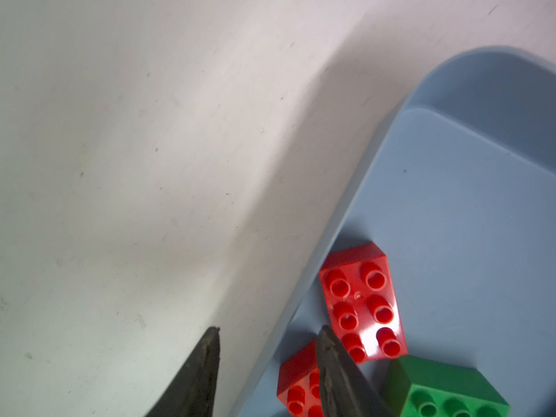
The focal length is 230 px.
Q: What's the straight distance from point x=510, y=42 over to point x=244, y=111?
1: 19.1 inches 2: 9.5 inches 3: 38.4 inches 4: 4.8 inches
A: 4
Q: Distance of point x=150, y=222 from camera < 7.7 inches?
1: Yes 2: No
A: 1
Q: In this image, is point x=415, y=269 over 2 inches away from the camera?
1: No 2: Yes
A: 2
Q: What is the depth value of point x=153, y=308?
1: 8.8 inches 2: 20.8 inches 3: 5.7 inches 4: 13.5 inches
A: 3
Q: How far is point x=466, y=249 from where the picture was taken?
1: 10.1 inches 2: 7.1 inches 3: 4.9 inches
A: 3
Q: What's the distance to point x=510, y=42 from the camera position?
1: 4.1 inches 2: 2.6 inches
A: 1
